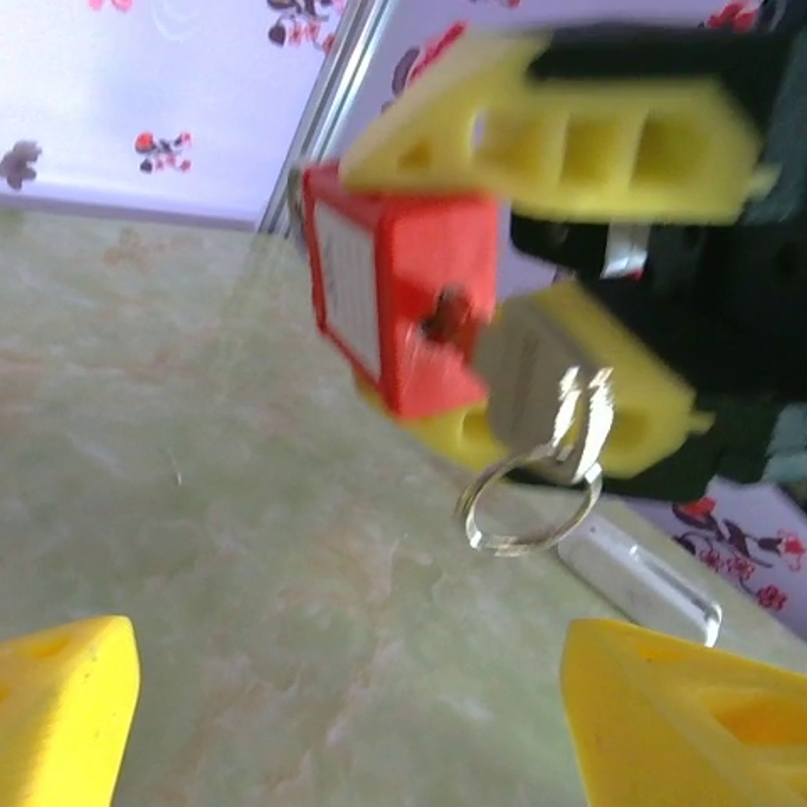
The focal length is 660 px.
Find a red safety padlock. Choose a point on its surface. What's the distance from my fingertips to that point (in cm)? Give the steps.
Where the fingertips would meet: pixel (348, 609), depth ~ 9.5 cm
Red safety padlock: pixel (387, 253), depth ~ 10.4 cm
Forward = object depth - fingertip depth = 10.4 - 9.5 = 0.9 cm
Right of the fingertips ~ 0.6 cm
Down from the fingertips ~ -5.3 cm
Straight-line distance = sqrt(forward**2 + right**2 + down**2) = sqrt(0.9**2 + 0.6**2 + (-5.3)**2) = 5.4 cm
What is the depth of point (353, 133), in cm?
73.1
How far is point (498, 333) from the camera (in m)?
0.097
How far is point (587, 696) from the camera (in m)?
0.085
